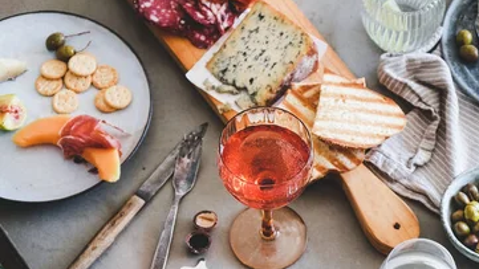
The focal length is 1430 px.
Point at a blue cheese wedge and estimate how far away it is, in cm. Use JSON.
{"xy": [264, 56], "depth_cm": 144.2}
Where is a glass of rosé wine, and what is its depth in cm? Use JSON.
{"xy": [266, 184], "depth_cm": 128.6}
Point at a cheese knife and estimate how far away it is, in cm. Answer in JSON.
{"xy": [130, 208], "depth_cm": 137.9}
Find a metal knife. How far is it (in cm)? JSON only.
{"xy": [169, 227], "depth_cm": 137.3}
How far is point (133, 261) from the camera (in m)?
1.368
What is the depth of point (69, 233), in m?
1.383
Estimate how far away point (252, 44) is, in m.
1.450
